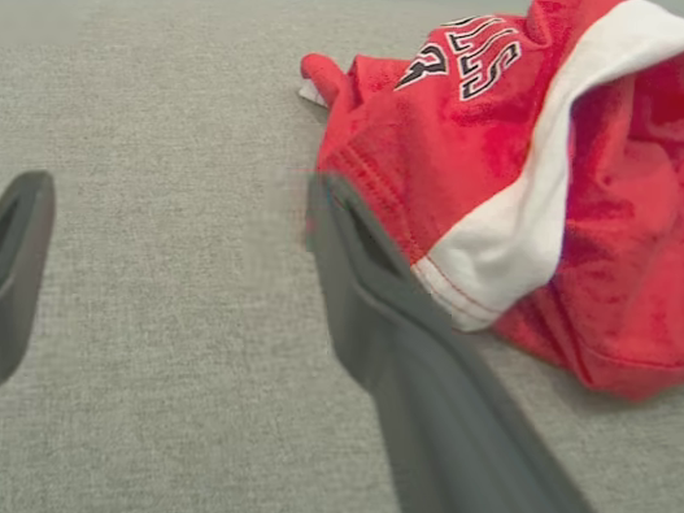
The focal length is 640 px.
### From the camera, how far is the point at (353,166)? No need to be exact. Spell it out.
two hundred thirty-nine millimetres

### Can you tell how far the point at (152,282) is from the camera? No need to be exact. Spell it out.
two hundred eighteen millimetres

### the depth at the point at (621,304)? No need to be exact. Spell it out.
two hundred seventeen millimetres

### Give me the depth of the point at (69,73). No need to be exact. Spell it out.
two hundred ninety-eight millimetres

